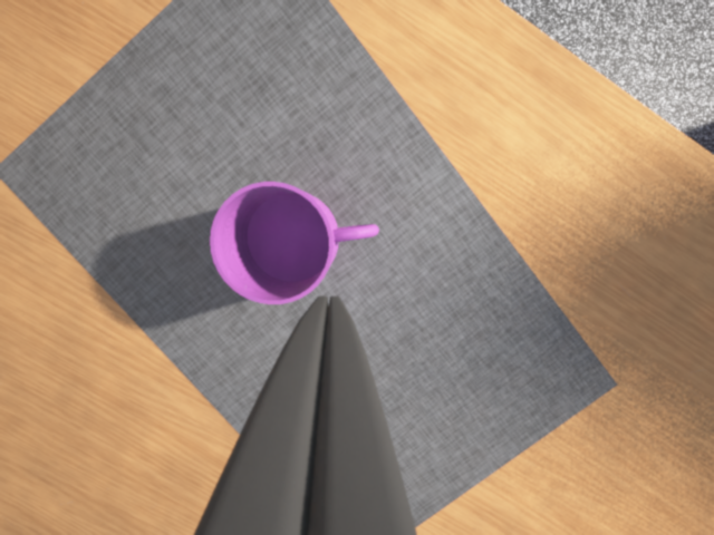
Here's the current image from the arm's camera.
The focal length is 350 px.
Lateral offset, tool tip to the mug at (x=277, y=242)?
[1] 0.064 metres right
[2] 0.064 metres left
2

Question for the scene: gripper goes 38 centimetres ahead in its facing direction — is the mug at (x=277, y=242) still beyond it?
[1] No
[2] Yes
1

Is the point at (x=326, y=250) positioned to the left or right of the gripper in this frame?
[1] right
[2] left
2

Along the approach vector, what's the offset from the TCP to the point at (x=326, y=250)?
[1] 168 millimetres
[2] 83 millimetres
1

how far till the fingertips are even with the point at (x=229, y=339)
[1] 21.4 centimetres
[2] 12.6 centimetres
2

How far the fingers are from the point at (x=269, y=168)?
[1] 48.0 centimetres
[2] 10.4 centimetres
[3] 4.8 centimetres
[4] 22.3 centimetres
4

